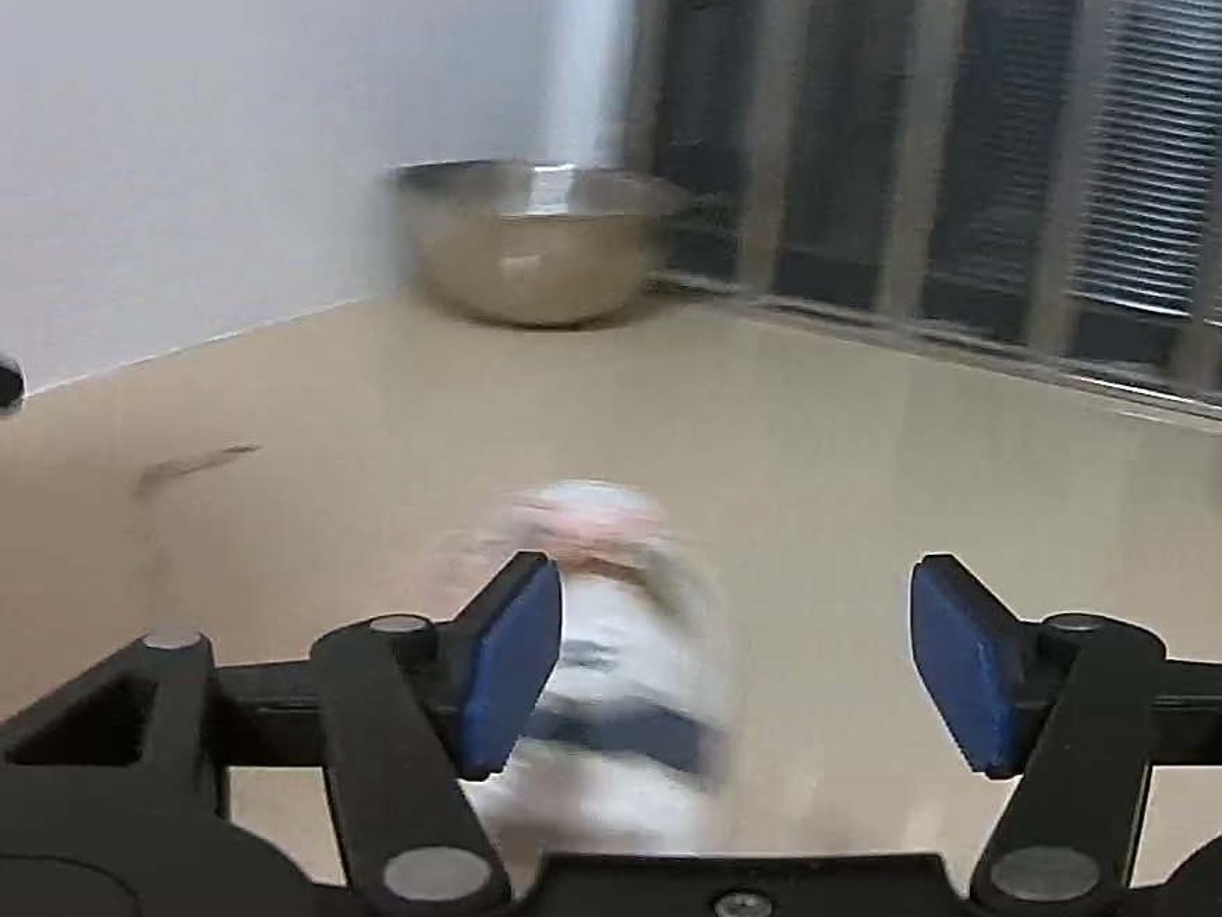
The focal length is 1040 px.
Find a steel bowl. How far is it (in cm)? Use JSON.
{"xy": [535, 236], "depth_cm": 70.5}
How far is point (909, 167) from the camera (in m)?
0.81
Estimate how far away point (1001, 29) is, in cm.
78.2
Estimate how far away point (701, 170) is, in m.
0.89
